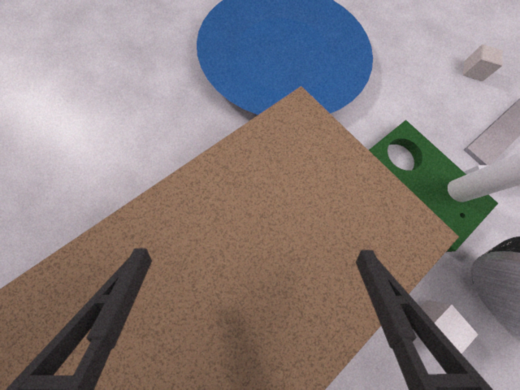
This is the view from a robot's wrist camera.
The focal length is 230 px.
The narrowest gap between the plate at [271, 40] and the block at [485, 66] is 12.0 cm.
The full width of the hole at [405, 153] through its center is 3.6 cm.
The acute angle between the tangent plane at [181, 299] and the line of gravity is 90 deg.
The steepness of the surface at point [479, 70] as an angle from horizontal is 90 deg.
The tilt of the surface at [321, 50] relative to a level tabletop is 0 deg.
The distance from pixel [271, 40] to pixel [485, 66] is 25.0 cm.
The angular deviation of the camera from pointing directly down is 18 deg.
